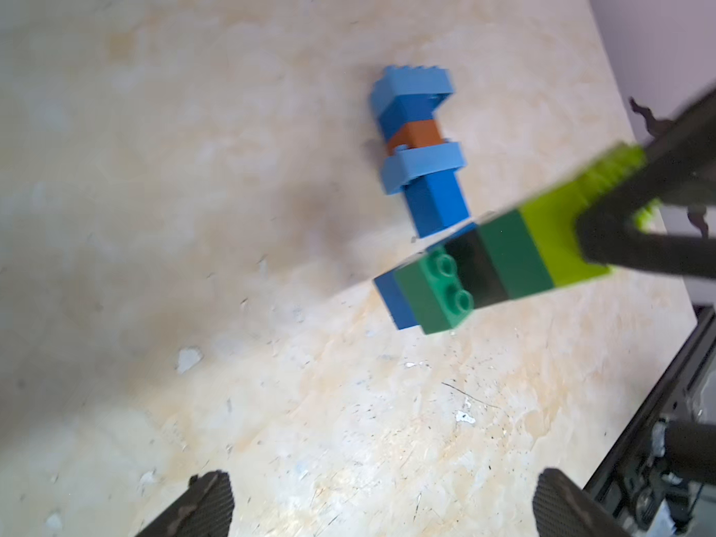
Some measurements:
How far apart are the jaw tips and the lime oblong plastic brick at column 556, row 235, in cm? Return JSON.
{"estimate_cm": 9.2}
